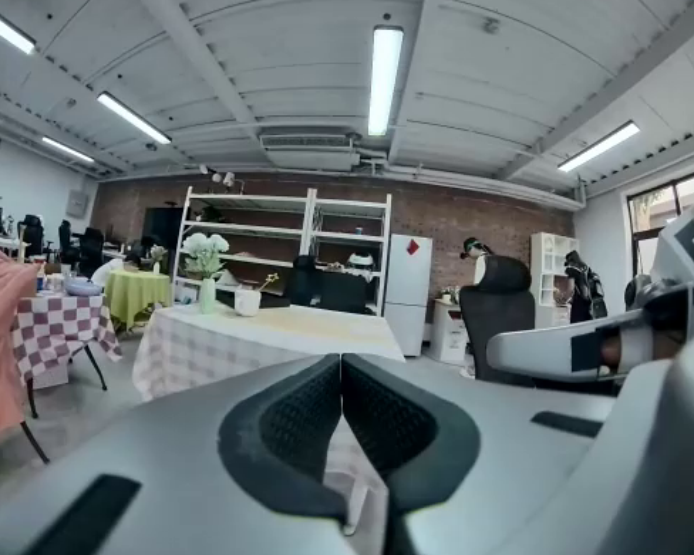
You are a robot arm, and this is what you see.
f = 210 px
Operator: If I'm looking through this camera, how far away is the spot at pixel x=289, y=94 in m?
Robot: 1.82 meters.
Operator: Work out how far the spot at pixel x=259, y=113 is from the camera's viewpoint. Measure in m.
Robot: 2.12 meters.
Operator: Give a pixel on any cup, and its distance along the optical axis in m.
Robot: x=249, y=302, 0.74 meters
